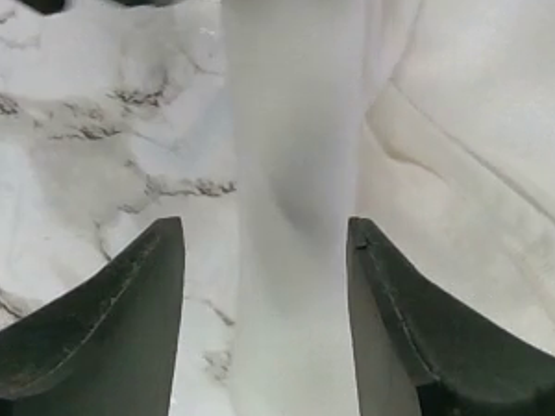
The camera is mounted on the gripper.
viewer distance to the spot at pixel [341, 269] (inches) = 8.3
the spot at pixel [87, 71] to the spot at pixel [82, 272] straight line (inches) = 2.8
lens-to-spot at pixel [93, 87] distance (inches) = 8.7
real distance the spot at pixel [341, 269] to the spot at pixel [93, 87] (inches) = 3.6
